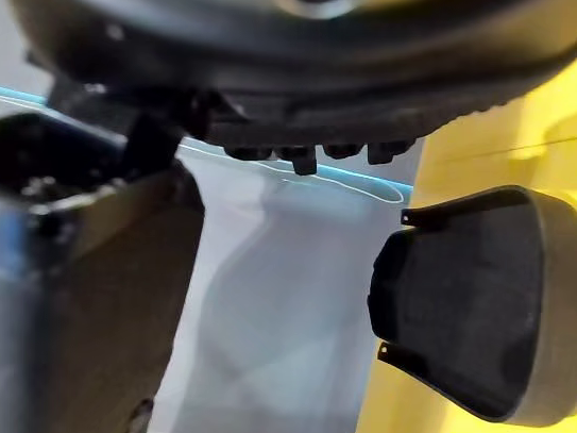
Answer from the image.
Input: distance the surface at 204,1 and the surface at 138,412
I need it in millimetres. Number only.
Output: 85
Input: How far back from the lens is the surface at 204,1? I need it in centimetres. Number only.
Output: 4.1
